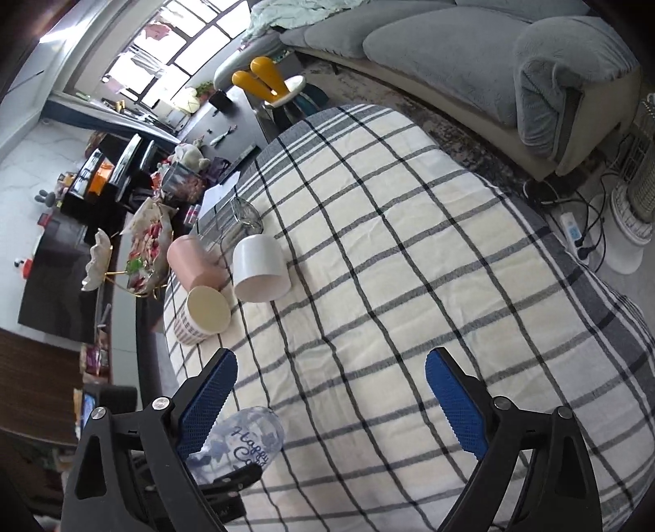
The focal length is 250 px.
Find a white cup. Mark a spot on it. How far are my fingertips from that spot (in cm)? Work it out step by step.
Where the fingertips would meet: pixel (333, 350), depth ≈ 12.9 cm
White cup: pixel (260, 276), depth ≈ 26.1 cm
Forward = object depth − fingertip depth = 26.1 − 12.9 = 13.2 cm
Right of the fingertips ≈ -7.6 cm
Down from the fingertips ≈ -4.2 cm
Straight-line distance = √(forward² + right² + down²) = √(13.2² + (-7.6)² + (-4.2)²) = 15.8 cm
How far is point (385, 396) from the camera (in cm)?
21.8
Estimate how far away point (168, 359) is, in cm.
132.0
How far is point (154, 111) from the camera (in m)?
2.753
